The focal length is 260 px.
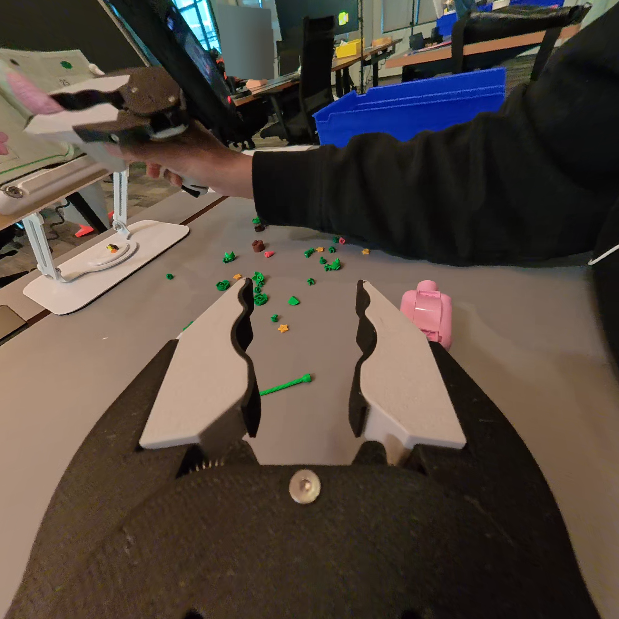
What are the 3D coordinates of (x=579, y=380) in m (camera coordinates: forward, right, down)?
(0.177, 0.184, 0.048)

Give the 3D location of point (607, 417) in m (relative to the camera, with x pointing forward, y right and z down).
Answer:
(0.160, 0.183, 0.066)

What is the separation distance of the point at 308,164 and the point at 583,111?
0.710 feet

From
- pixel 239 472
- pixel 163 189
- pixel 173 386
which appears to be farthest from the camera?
pixel 163 189

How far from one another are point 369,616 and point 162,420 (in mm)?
56

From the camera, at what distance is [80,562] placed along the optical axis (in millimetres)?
44

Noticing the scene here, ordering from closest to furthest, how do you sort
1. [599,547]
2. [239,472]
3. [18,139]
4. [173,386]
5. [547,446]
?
[239,472] < [173,386] < [599,547] < [547,446] < [18,139]

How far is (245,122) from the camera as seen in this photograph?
2336 millimetres

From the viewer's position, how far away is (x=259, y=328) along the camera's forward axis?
262mm

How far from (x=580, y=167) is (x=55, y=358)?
1.694 ft

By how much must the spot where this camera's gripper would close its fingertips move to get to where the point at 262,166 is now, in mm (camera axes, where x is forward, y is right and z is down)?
(129, -51, -141)

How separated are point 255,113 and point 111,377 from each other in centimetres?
279.2

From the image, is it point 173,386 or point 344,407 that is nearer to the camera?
point 173,386

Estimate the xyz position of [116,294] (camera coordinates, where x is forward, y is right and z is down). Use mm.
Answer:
(351, -261, -20)

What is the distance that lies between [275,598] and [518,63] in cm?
349.8

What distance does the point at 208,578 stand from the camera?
1.56 inches

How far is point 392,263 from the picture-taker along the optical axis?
298 millimetres

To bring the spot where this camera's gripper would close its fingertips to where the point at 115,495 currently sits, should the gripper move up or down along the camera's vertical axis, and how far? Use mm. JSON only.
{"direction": "down", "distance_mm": 52}

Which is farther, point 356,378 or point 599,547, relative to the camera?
point 599,547

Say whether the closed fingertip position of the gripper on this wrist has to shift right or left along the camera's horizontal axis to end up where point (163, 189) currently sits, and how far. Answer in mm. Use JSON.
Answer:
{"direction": "left", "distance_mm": 1727}

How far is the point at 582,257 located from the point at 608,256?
0.237 feet

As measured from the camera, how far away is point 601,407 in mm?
164

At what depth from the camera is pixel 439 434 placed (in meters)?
0.06

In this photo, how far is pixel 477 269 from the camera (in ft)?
0.88

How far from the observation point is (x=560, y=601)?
4.0cm

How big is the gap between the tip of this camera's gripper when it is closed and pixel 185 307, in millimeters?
214
